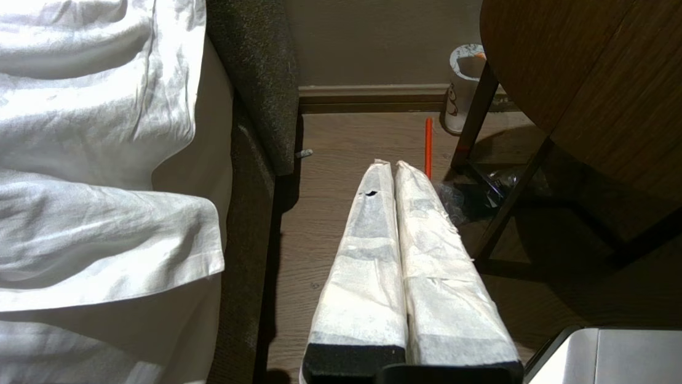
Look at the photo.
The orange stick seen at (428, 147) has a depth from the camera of 0.912 m.
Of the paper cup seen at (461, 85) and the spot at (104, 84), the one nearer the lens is the spot at (104, 84).
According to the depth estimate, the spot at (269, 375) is 0.677 m from the camera.
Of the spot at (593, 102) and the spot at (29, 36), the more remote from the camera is the spot at (593, 102).
